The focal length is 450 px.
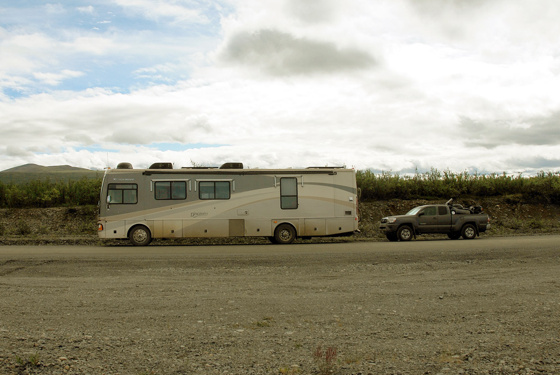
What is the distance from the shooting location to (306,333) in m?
6.17

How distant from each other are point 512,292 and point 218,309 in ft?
18.2

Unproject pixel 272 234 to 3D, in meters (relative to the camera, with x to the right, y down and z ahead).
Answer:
(-0.31, 1.94, 18.69)

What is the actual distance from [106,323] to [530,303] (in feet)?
22.5

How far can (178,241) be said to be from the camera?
2074 centimetres

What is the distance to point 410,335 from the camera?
20.1ft

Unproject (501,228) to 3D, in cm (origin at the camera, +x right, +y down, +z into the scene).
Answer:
(1277, 235, 2688)

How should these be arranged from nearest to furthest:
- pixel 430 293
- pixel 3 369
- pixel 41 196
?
pixel 3 369 → pixel 430 293 → pixel 41 196

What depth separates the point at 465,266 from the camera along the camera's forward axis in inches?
466

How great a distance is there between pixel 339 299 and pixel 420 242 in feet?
38.1

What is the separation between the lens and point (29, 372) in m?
4.65

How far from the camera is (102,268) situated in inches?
447

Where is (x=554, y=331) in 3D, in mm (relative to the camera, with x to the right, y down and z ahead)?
(3680, 1927, 6327)

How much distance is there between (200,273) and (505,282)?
6.67 m

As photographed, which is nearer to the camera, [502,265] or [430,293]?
[430,293]

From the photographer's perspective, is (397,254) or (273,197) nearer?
(397,254)

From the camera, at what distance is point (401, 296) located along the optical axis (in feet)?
27.5

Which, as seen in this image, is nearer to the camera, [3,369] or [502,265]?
[3,369]

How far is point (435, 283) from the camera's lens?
382 inches

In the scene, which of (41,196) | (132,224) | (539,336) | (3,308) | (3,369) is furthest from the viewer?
(41,196)

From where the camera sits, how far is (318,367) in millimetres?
4930

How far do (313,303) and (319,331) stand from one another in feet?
5.31

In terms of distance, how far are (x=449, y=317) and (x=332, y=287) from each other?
2.61 meters
